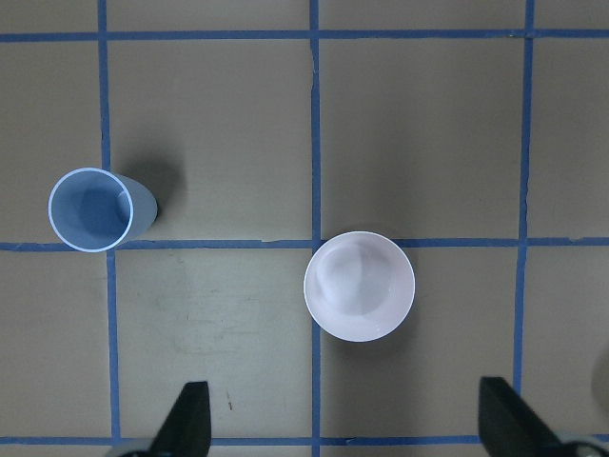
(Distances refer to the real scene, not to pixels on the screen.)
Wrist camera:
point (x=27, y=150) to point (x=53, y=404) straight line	29.9 cm
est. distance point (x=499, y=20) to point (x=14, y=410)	72.3 cm
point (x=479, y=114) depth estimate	50.1 cm
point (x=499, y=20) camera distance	49.4 cm
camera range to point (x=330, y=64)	49.6 cm
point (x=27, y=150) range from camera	50.3 cm
